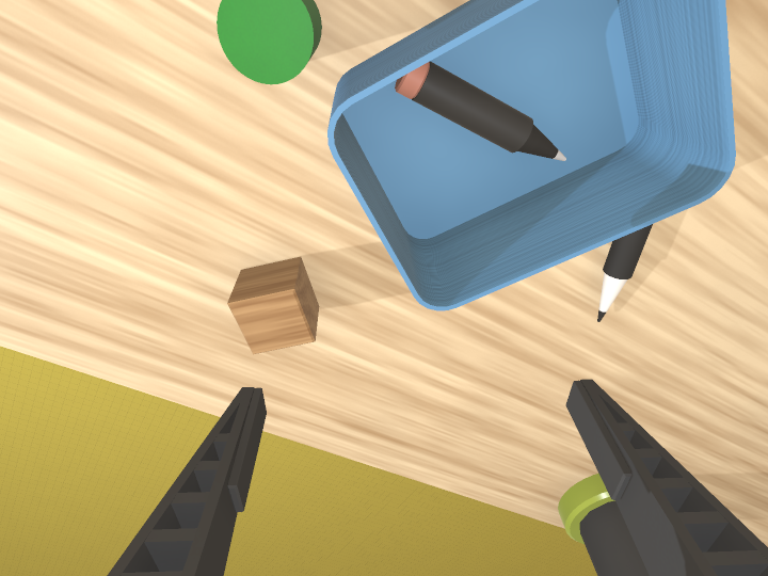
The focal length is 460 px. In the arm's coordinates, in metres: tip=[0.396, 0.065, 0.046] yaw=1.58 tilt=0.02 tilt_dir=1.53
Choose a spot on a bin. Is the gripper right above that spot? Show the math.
Bin: at (581, 92)
Where the gripper would land: (389, 212)
Error right in the image ≈ 0.092 m
Error up in the image ≈ 0.061 m
Image right, in the arm's axes = (cos(yaw), sin(yaw)) = (cos(1.58), sin(1.58)) = (-0.009, 1.000)
Image up, in the arm's axes = (-sin(yaw), cos(yaw)) = (-1.000, -0.009)
Move = error right × image right + error up × image up = 0.092 × (-0.009, 1.000) + 0.061 × (-1.000, -0.009) = (-0.062, 0.091) m
New position = tip + move = (0.396, 0.065) + (-0.062, 0.091) = (0.334, 0.156) m
Length of the move = √((-0.062)² + 0.091²) = 0.110 m
Lined up (within 0.02 m)? 0.110 ≥ 0.02, so no
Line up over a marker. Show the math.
Marker: at (475, 110)
Where the gripper would land: (389, 212)
Error right in the image ≈ 0.037 m
Error up in the image ≈ 0.058 m
Image right, in the arm's axes = (cos(yaw), sin(yaw)) = (cos(1.58), sin(1.58)) = (-0.009, 1.000)
Image up, in the arm's axes = (-sin(yaw), cos(yaw)) = (-1.000, -0.009)
Move = error right × image right + error up × image up = 0.037 × (-0.009, 1.000) + 0.058 × (-1.000, -0.009) = (-0.058, 0.036) m
New position = tip + move = (0.396, 0.065) + (-0.058, 0.036) = (0.338, 0.101) m
Length of the move = √((-0.058)² + 0.036²) = 0.068 m
Lined up to begin with (within 0.02 m)? 0.068 ≥ 0.02, so no
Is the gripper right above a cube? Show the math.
Cube: at (275, 305)
Where the gripper would land: (389, 212)
Error right in the image ≈ -0.060 m
Error up in the image ≈ -0.034 m
Image right, in the arm's axes = (cos(yaw), sin(yaw)) = (cos(1.58), sin(1.58)) = (-0.009, 1.000)
Image up, in the arm's axes = (-sin(yaw), cos(yaw)) = (-1.000, -0.009)
Move = error right × image right + error up × image up = -0.060 × (-0.009, 1.000) + (-0.034) × (-1.000, -0.009) = (0.035, -0.060) m
New position = tip + move = (0.396, 0.065) + (0.035, -0.060) = (0.431, 0.005) m
Length of the move = √(0.035² + (-0.060)²) = 0.069 m
Lined up (within 0.02 m)? 0.069 ≥ 0.02, so no
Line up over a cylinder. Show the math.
Cylinder: at (269, 36)
Where the gripper would land: (389, 212)
Error right in the image ≈ -0.045 m
Error up in the image ≈ 0.088 m
Image right, in the arm's axes = (cos(yaw), sin(yaw)) = (cos(1.58), sin(1.58)) = (-0.009, 1.000)
Image up, in the arm's axes = (-sin(yaw), cos(yaw)) = (-1.000, -0.009)
Move = error right × image right + error up × image up = -0.045 × (-0.009, 1.000) + 0.088 × (-1.000, -0.009) = (-0.088, -0.046) m
New position = tip + move = (0.396, 0.065) + (-0.088, -0.046) = (0.308, 0.019) m
Length of the move = √((-0.088)² + (-0.046)²) = 0.099 m
Lined up to begin with (within 0.02 m)? 0.099 ≥ 0.02, so no
